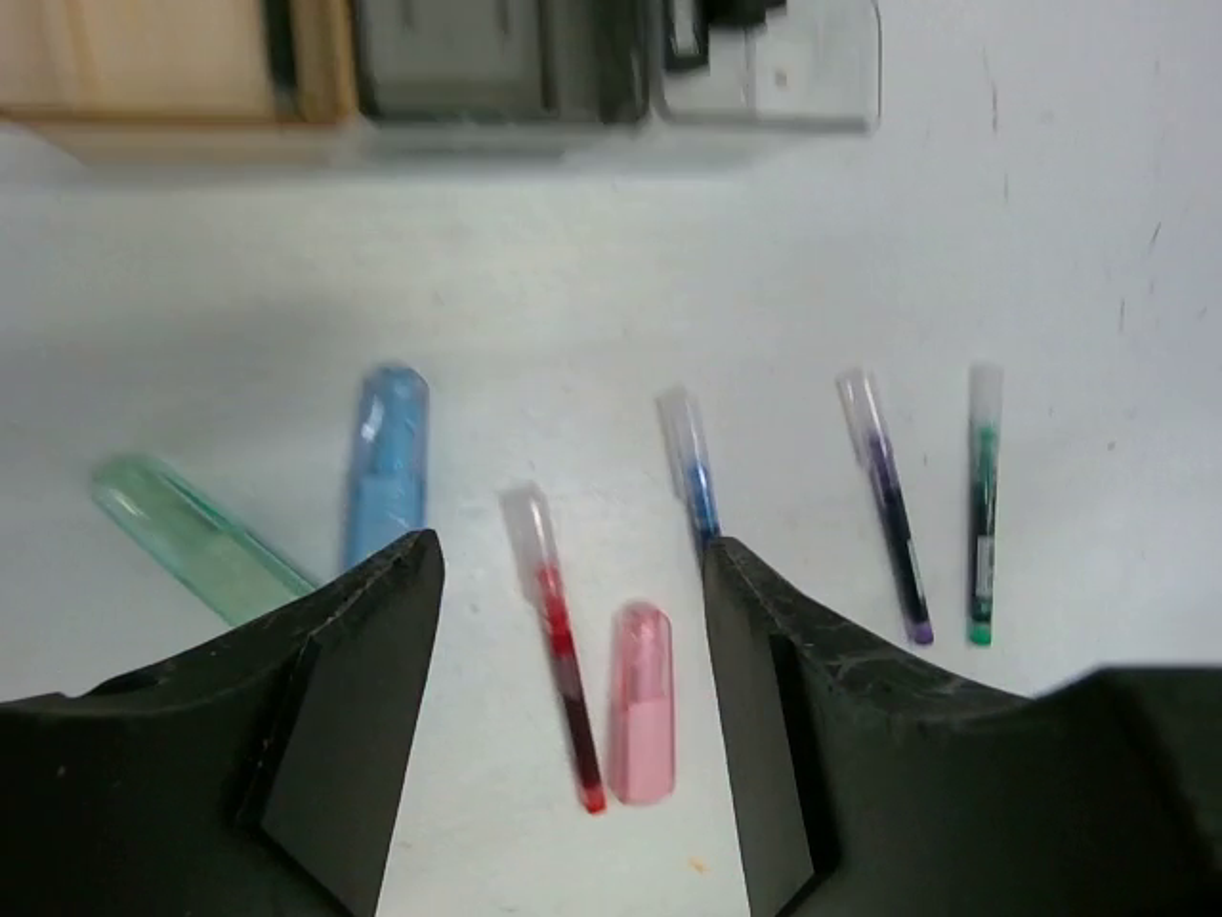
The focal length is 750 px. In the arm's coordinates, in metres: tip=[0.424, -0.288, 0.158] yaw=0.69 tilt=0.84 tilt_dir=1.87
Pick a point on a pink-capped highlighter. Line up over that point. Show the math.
Pink-capped highlighter: pixel (642, 702)
Spot straight below the gripper: (441, 469)
Gap right in the picture: about 0.078 m
Gap up in the picture: about -0.100 m
Picture right, in the arm's axes = (cos(yaw), sin(yaw)) = (cos(0.69), sin(0.69)) = (0.771, 0.637)
Picture up, in the arm's axes = (-sin(yaw), cos(yaw)) = (-0.637, 0.771)
Move = gap right * picture right + gap up * picture up = 0.078 * (0.771, 0.637) + (-0.100) * (-0.637, 0.771) = (0.124, -0.027) m
Goal = tip + move = (0.424, -0.288) + (0.124, -0.027) = (0.548, -0.315) m
Length of the move = sqrt(0.124^2 + (-0.027)^2) = 0.127 m
Lined up before moving (within 0.02 m)? 0.127 >= 0.02, so no
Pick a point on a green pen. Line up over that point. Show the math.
Green pen: pixel (986, 377)
Spot straight below the gripper: (441, 469)
Gap right in the picture: about 0.258 m
Gap up in the picture: about 0.033 m
Picture right, in the arm's axes = (cos(yaw), sin(yaw)) = (cos(0.69), sin(0.69)) = (0.771, 0.637)
Picture up, in the arm's axes = (-sin(yaw), cos(yaw)) = (-0.637, 0.771)
Move = gap right * picture right + gap up * picture up = 0.258 * (0.771, 0.637) + 0.033 * (-0.637, 0.771) = (0.178, 0.190) m
Goal = tip + move = (0.424, -0.288) + (0.178, 0.190) = (0.602, -0.098) m
Length of the move = sqrt(0.178^2 + 0.190^2) = 0.260 m
Lined up before moving (within 0.02 m)? 0.260 >= 0.02, so no
